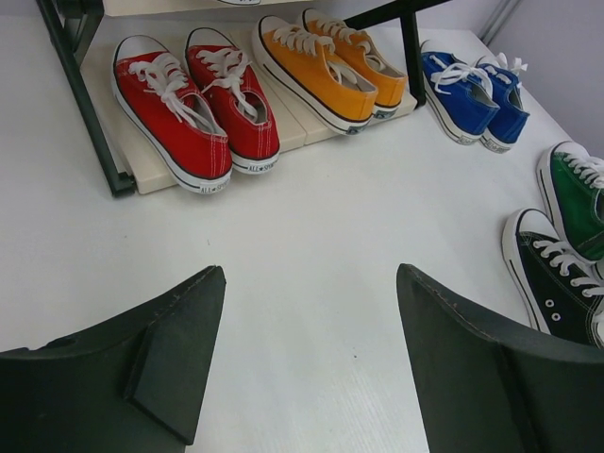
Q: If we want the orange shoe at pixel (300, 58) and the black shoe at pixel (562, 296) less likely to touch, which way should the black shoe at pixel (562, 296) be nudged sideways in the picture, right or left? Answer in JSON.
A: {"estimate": "right"}
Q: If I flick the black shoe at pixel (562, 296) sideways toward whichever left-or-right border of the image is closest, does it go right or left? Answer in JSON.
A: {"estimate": "right"}
